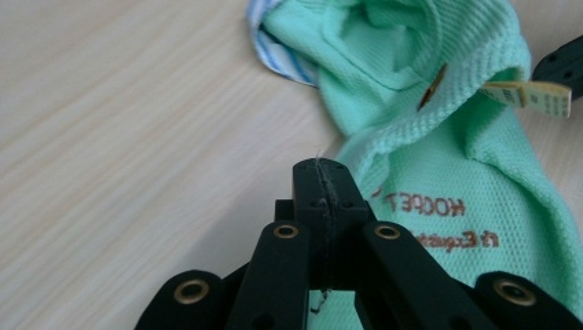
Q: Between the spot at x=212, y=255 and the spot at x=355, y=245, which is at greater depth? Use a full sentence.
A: For the spot at x=212, y=255 versus the spot at x=355, y=245, the deeper object is the spot at x=212, y=255.
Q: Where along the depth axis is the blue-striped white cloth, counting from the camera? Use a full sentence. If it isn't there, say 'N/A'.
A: The blue-striped white cloth has a depth from the camera of 18.1cm.
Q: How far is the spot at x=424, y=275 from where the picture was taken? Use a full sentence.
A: By my estimate, the spot at x=424, y=275 is 5.7cm from the camera.
